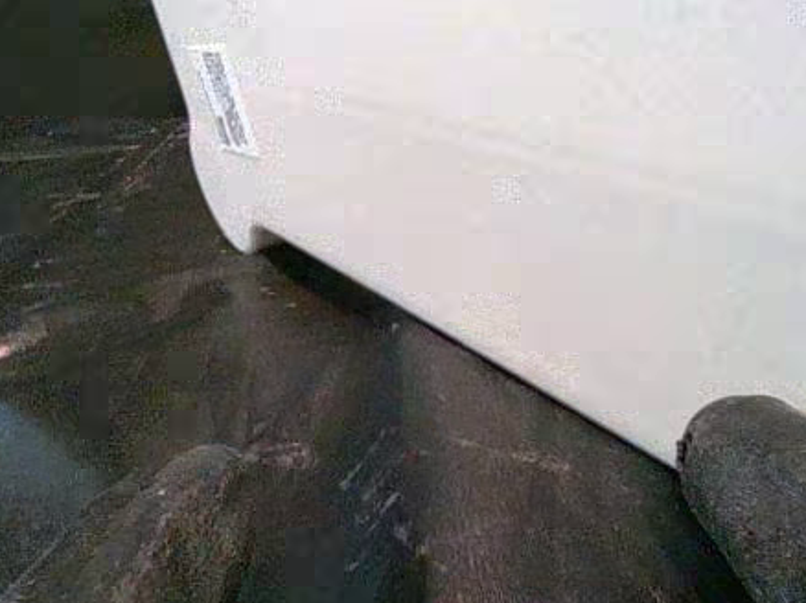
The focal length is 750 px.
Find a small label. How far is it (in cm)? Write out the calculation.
Pixel: (225, 100)
Endpoints: (206, 46), (243, 153)
Span in pixels = sqrt((243 - 206)**2 + (153 - 46)**2) = 113 px
True span ~ 3.2 cm
Distance = focal length * true span / span in pixels = 750 * 3.2 / 113 = 21.2 cm
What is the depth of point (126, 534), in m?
0.074
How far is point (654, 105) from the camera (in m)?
0.103
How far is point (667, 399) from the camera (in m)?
0.126
